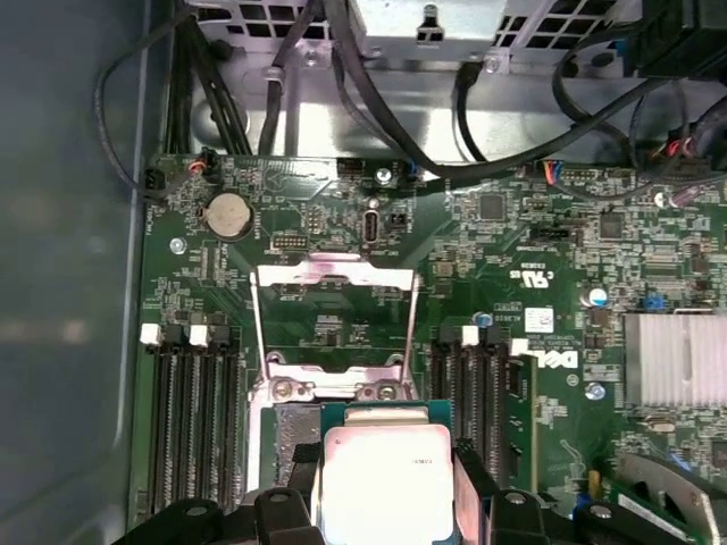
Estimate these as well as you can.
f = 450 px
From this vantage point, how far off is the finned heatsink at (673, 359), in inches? About 7.9in.
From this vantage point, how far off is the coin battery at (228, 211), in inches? About 8.1in.
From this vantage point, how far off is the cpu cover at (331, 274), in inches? About 8.2in.
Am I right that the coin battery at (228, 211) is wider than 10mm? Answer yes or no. Yes.
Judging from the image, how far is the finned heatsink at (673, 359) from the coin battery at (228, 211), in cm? About 21.1cm.
